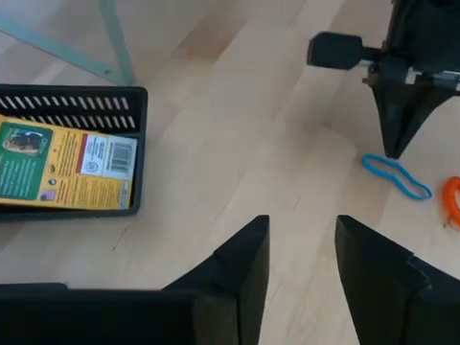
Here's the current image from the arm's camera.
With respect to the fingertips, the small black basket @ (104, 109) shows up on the left side of the frame.
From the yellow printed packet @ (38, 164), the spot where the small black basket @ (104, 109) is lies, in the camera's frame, 3.6 cm right, 4.9 cm up and 3.0 cm forward.
